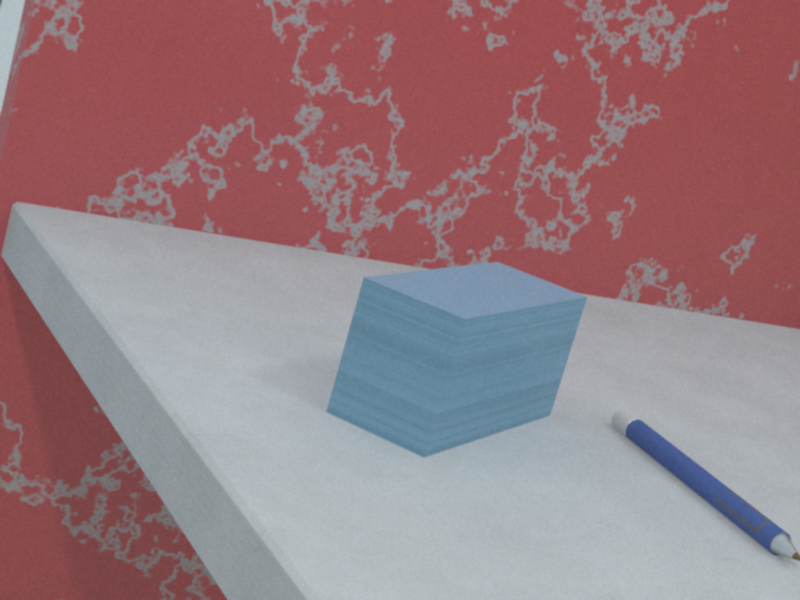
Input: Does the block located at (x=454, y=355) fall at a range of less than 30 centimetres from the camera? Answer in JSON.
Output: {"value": false}
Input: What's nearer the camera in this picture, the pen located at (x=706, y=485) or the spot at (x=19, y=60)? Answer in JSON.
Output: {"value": "pen located at (x=706, y=485)"}
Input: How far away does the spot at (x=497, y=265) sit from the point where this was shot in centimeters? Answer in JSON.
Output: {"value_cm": 64.8}
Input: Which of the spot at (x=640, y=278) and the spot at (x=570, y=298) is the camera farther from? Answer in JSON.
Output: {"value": "spot at (x=640, y=278)"}
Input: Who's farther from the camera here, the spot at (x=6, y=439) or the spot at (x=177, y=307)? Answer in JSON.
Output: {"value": "spot at (x=6, y=439)"}
